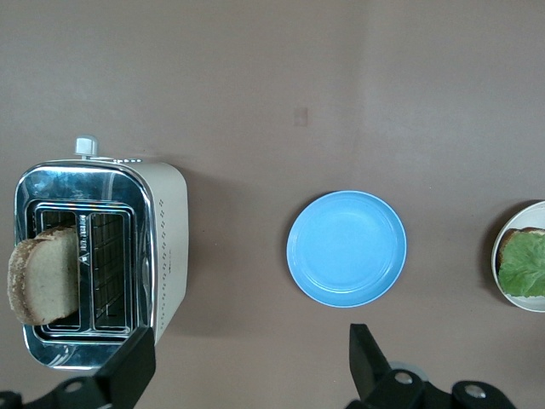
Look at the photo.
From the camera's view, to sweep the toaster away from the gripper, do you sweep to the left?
yes
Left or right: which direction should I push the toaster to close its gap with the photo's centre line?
right
